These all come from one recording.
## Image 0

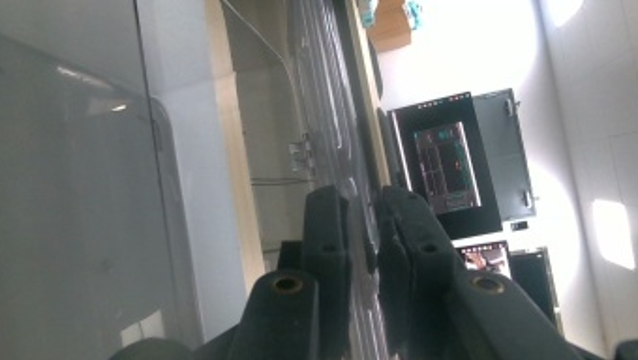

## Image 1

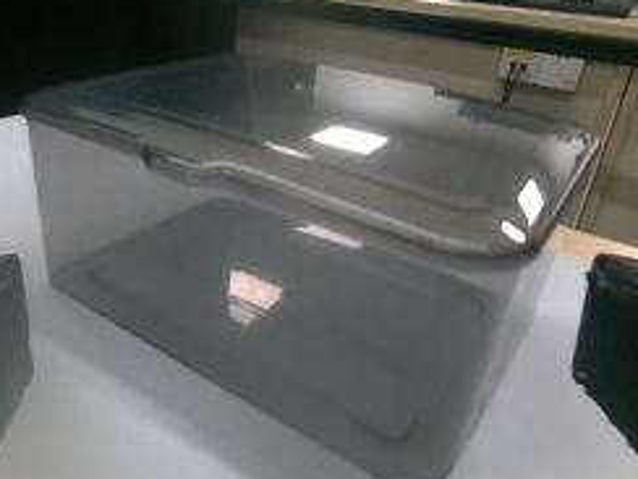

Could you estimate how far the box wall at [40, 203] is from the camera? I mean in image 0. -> 0.6 feet
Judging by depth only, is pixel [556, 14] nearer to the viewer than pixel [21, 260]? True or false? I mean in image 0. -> False
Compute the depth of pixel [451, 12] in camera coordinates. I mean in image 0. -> 13.0 feet
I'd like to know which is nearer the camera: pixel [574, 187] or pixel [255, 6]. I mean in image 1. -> Pixel [574, 187]
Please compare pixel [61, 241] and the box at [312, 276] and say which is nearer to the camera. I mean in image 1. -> The box at [312, 276]
